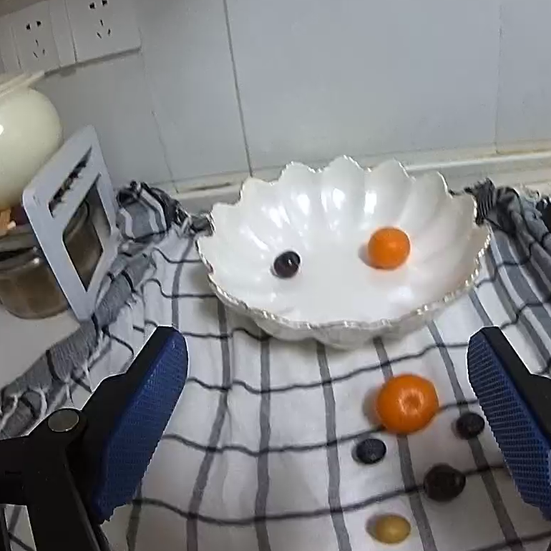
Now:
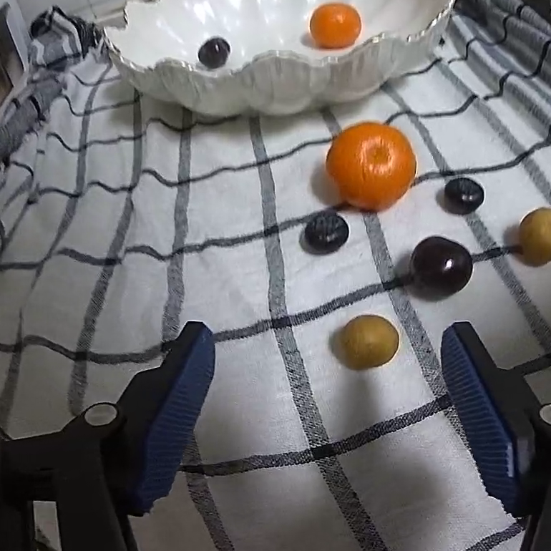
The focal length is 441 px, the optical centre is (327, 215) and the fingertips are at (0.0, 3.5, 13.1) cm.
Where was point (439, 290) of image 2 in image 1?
[442, 498]
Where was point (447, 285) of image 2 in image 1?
[447, 496]
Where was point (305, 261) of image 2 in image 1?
[355, 469]
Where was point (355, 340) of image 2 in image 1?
[383, 530]
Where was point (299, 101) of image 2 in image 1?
[358, 343]
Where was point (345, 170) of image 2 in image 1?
[388, 409]
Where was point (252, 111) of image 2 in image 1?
[319, 341]
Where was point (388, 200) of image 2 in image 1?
[415, 429]
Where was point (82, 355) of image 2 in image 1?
[193, 515]
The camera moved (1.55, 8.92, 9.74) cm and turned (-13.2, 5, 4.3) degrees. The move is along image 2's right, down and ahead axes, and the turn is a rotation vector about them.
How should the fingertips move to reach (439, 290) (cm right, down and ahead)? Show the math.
Match in image 1: (442, 498)
Lens distortion: too large to triangulate
Depth ≈ 18.6 cm
Right of the camera ≈ 4.9 cm
Down from the camera ≈ 3.3 cm
From the fingertips = (right, down, depth) - fingertips = (4.9, 3.3, 18.6) - (0.0, 3.5, 13.1) = (4.9, -0.2, 5.5) cm
Between the fingers? no
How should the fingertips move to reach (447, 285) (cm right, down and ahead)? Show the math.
Match in image 1: (447, 496)
Lens distortion: too large to triangulate
Depth ≈ 18.4 cm
Right of the camera ≈ 5.2 cm
Down from the camera ≈ 3.0 cm
From the fingertips = (right, down, depth) - fingertips = (5.2, 3.0, 18.4) - (0.0, 3.5, 13.1) = (5.2, -0.5, 5.3) cm
Between the fingers? no
